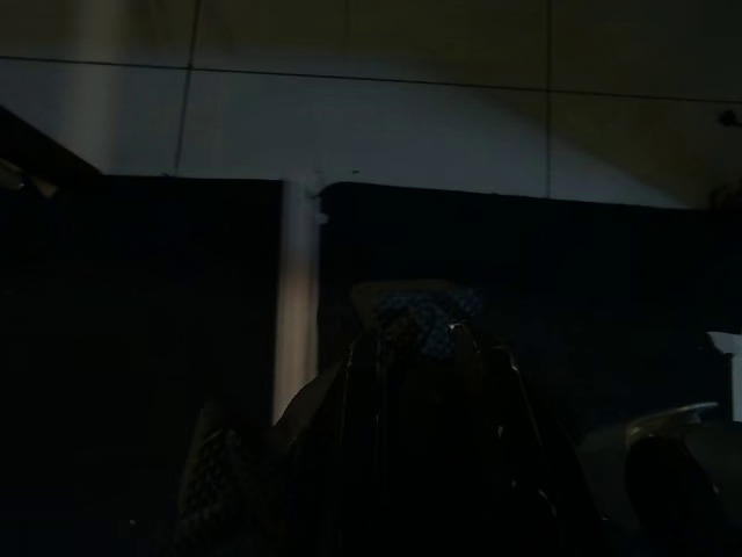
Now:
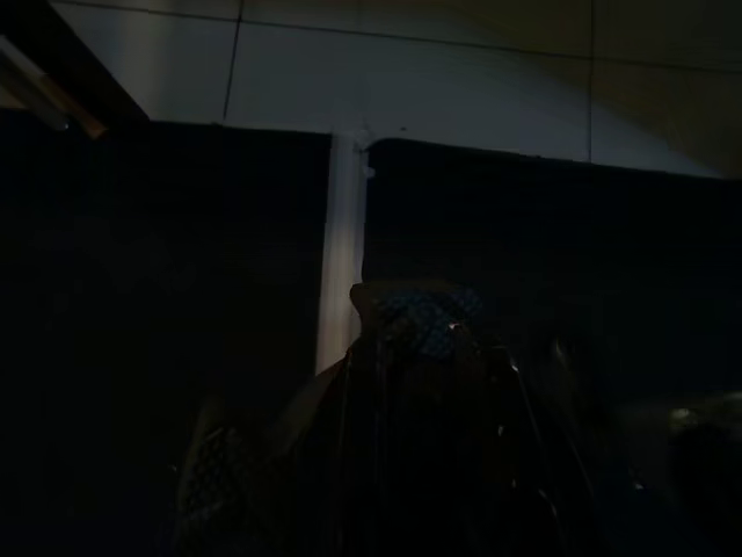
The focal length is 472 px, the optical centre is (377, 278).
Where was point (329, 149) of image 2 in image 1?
[281, 195]
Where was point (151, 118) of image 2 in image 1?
[103, 173]
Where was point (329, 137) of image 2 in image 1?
[281, 183]
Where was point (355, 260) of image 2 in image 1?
[309, 308]
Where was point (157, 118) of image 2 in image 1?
[109, 172]
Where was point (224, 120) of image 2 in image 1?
[176, 170]
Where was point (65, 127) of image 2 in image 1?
[20, 185]
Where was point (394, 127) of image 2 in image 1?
[347, 170]
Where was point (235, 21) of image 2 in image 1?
[186, 69]
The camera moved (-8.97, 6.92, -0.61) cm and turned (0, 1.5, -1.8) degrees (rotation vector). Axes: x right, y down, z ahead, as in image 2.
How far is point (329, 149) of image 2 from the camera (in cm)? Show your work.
In image 1: (281, 195)
Lens distortion: small
With the camera's turn undone = (281, 195) rotated by (0, -1.5, 1.8) degrees = (271, 191)
Parallax in x = 271 - 329 = -58 px
Pixels from centre = 271 - 377 = -106 px
Depth = (focal length × move right - pixels from centre × move ahead) / parallax = (472 × (-8.97) - (-106) × (-0.61)) / (-58) = (-4233.84 - 64.66) / (-58) = -4298.5 / (-58) = 74.1 cm
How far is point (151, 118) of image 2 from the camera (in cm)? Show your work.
In image 1: (103, 173)
Lens distortion: small
With the camera's turn undone = (103, 173) rotated by (0, -1.5, 1.8) degrees = (90, 162)
Parallax in x = 90 - 151 = -61 px
Pixels from centre = 90 - 377 = -287 px
Depth = (focal length × move right - pixels from centre × move ahead) / parallax = (472 × (-8.97) - (-287) × (-0.61)) / (-61) = (-4233.84 - 175.07) / (-61) = -4408.91 / (-61) = 72.3 cm
